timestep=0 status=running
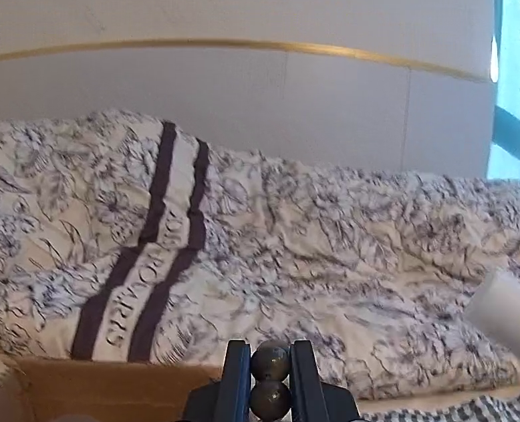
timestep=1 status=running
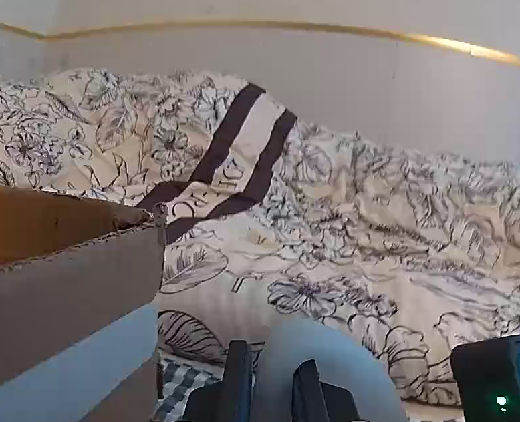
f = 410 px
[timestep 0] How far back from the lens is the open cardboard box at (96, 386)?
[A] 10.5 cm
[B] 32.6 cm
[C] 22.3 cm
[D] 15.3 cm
[B] 32.6 cm
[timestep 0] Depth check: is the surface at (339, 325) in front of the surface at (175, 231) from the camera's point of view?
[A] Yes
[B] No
[A] Yes
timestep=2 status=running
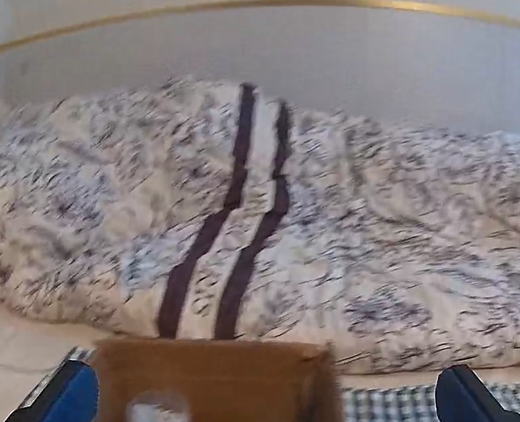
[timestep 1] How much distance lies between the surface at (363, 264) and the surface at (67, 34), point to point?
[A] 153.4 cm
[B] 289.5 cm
[A] 153.4 cm
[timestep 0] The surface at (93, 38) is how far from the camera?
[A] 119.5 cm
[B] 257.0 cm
[A] 119.5 cm
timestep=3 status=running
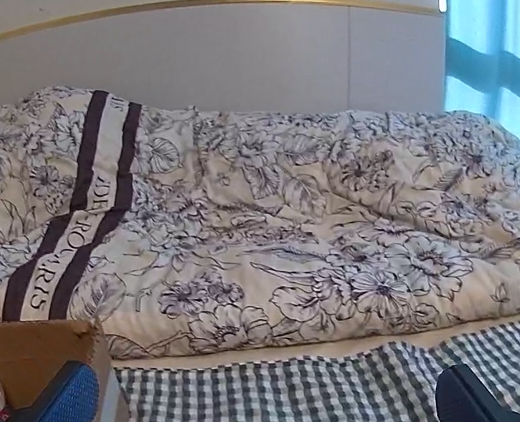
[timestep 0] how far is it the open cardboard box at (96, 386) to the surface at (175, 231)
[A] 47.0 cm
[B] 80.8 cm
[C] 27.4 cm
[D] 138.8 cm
[A] 47.0 cm
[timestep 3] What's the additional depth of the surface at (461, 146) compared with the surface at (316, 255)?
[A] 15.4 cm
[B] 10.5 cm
[A] 15.4 cm
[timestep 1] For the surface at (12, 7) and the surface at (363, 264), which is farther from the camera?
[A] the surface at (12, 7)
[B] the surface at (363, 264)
[A] the surface at (12, 7)
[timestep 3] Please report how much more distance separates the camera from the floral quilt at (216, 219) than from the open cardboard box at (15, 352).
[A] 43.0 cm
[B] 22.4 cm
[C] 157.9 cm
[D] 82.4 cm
[A] 43.0 cm
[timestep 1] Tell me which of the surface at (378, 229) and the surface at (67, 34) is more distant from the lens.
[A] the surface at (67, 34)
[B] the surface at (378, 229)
[A] the surface at (67, 34)
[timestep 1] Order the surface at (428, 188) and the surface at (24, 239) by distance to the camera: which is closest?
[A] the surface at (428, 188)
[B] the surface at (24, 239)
[B] the surface at (24, 239)
